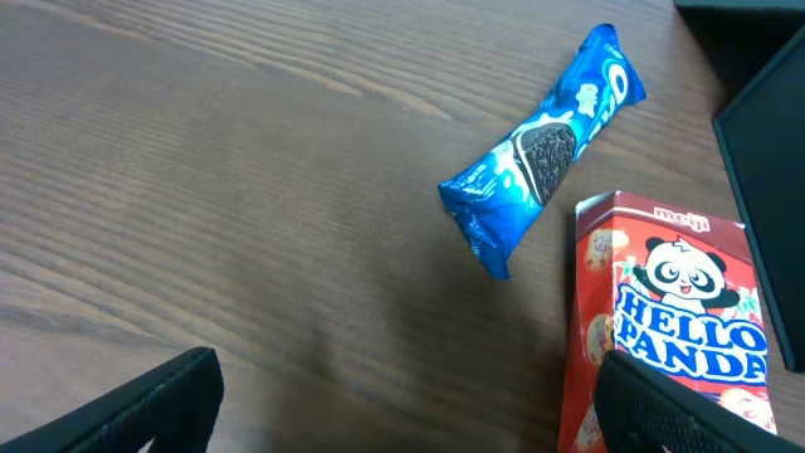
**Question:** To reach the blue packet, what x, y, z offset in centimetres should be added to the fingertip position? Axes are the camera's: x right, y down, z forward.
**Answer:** (4.2, -4.8, 8.9)

